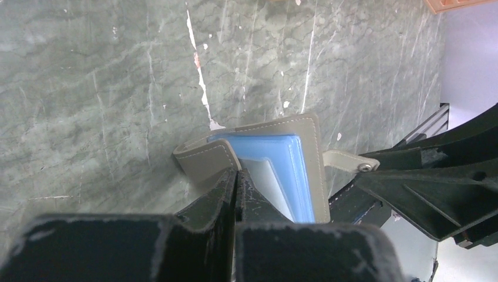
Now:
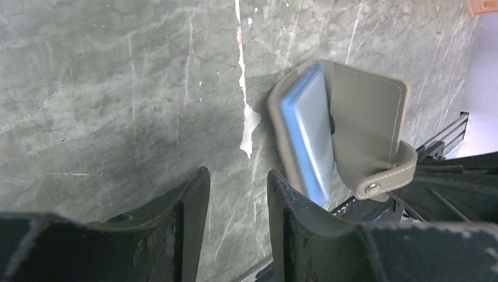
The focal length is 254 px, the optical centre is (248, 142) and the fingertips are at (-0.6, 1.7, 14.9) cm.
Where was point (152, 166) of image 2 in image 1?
[127, 184]
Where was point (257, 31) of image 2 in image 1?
[214, 54]
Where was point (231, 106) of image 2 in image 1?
[196, 122]
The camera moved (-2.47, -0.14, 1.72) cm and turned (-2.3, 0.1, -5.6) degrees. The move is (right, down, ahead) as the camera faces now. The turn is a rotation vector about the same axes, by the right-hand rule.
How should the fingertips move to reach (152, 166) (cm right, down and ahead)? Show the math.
Same point in image 1: (127, 184)
Lens distortion: small
Without the rotation = (127, 184) rotated by (2.3, -0.1, 5.6) degrees = (124, 162)
Disparity in x = 124 − 152 = -28 px
Pixels from centre = 124 − 248 = -124 px
Depth = (focal length × move right − pixels from centre × move ahead) / disparity = (254 × (-2.47) − (-124) × 1.72) / (-28) = (-627.38 − (-213.28)) / (-28) = -414.1 / (-28) = 14.8 cm
Right of the camera = (x − centre x) × depth / focal length = (152 − 248) × 14.8 / 254 = -5.6 cm
Down from the camera = (y − centre y) × depth / focal length = (166 − 142) × 14.8 / 254 = 1.4 cm
Offset = (right, down, depth) − fingertips = (-5.6, 1.4, 14.8) − (-0.6, 1.7, 14.9) = (-5.0, -0.3, -0.1) cm
Between the fingers? maybe
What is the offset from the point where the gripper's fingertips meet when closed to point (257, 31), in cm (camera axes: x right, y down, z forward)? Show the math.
Same point in image 1: (214, 54)
Lens distortion: small
Without the rotation = (214, 54) rotated by (2.3, -0.1, 5.6) degrees = (222, 39)
Disparity in x = 222 − 257 = -35 px
Pixels from centre = 222 − 248 = -26 px
Depth = (focal length × move right − pixels from centre × move ahead) / disparity = (254 × (-2.47) − (-26) × 1.72) / (-35) = (-627.38 − (-44.72)) / (-35) = -582.66 / (-35) = 16.6 cm
Right of the camera = (x − centre x) × depth / focal length = (257 − 248) × 16.6 / 254 = 0.6 cm
Down from the camera = (y − centre y) × depth / focal length = (31 − 142) × 16.6 / 254 = -7.3 cm
Offset = (right, down, depth) − fingertips = (0.6, -7.3, 16.6) − (-0.6, 1.7, 14.9) = (1.2, -9.0, 1.7) cm
Between the fingers? no
